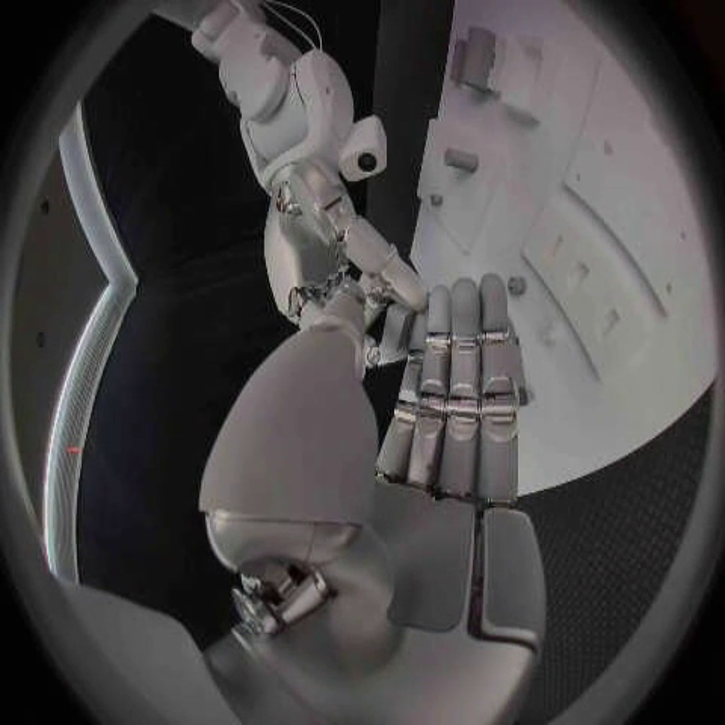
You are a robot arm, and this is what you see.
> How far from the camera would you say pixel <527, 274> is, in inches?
6.0
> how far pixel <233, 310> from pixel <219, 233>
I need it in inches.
24.3
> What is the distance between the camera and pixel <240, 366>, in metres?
0.780
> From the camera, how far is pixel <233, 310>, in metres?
0.926
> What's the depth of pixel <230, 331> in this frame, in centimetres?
86.3
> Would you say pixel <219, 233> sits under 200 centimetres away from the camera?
yes
